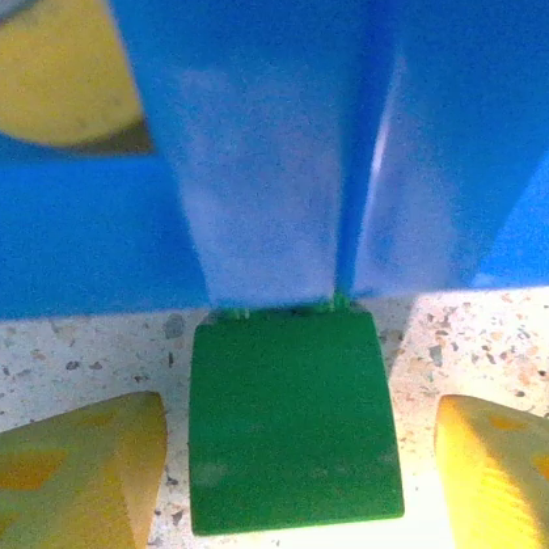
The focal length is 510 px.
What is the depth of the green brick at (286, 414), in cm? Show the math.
True span ≈ 3.2 cm
Endpoints: (189, 424), (391, 404)
Span in pixels = √((391 − 189)² + (424 − 404)²) = 203 px
Depth = focal length × true span / span in pixels = 510 × 3.2 / 203 = 8.0 cm
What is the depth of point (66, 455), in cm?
6.8
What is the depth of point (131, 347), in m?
0.105
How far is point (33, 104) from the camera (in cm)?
6.9
